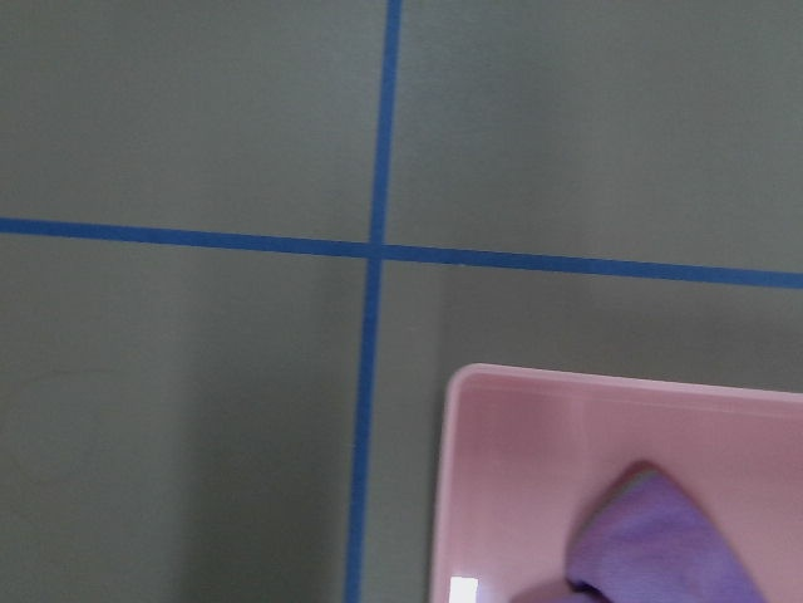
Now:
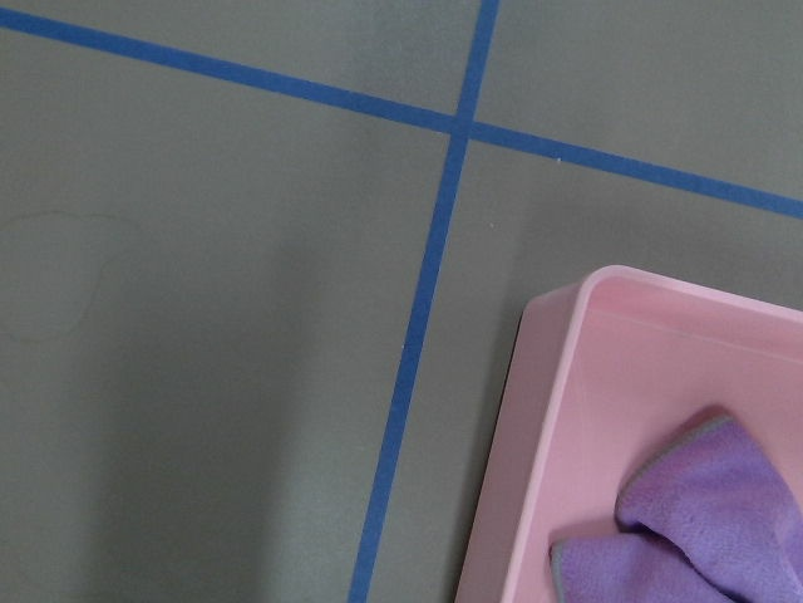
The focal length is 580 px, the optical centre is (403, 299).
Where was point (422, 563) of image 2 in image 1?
out of view
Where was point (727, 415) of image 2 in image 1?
[651, 469]
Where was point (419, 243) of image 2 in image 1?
[353, 353]
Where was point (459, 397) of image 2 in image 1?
[406, 483]
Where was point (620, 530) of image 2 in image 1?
[572, 590]
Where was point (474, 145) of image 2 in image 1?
[388, 263]
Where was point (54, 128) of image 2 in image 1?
[50, 306]
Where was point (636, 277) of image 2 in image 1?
[492, 373]
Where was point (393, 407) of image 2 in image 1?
[349, 500]
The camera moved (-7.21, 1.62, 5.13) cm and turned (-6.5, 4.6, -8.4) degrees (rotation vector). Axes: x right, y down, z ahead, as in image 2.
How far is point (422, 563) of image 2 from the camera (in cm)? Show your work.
Match in image 1: out of view, so can't triangulate
Depth by eye ≈ 31.5 cm
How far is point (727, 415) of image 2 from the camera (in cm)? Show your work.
Match in image 1: (651, 469)
Lens distortion: small
Without the rotation = (651, 469) rotated by (6.5, -4.6, 8.4) degrees = (571, 425)
Parallax in x = 571 - 727 = -156 px
Pixels from centre = 571 - 403 = 168 px
Depth = (focal length × move right - pixels from centre × move ahead) / parallax = (580 × (-7.21) - 168 × 5.13) / (-156) = (-4181.8 - 861.84) / (-156) = -5043.64 / (-156) = 32.3 cm
